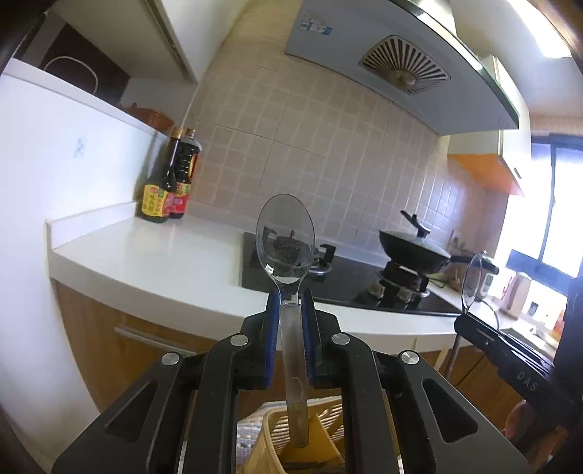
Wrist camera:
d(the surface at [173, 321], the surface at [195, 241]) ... 27.7 cm
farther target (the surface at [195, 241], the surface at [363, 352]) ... the surface at [195, 241]
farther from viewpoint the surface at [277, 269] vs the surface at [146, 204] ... the surface at [146, 204]
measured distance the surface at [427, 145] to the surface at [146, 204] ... 123.7 cm
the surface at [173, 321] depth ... 26.7 cm
